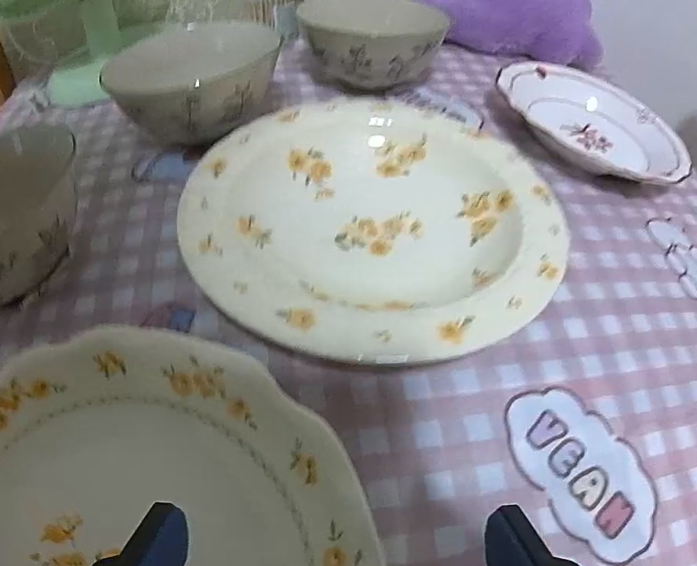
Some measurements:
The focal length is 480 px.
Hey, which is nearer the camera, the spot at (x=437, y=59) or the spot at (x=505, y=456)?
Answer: spot at (x=505, y=456)
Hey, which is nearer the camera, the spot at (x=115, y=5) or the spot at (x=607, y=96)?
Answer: spot at (x=607, y=96)
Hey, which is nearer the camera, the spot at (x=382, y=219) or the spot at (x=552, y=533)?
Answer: spot at (x=552, y=533)
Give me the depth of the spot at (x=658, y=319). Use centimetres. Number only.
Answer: 25.5
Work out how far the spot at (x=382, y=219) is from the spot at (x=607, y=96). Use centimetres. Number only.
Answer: 30.1
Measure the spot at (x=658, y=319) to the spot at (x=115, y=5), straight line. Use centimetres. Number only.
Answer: 63.7
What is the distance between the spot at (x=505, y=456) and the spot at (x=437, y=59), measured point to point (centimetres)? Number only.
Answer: 40.3
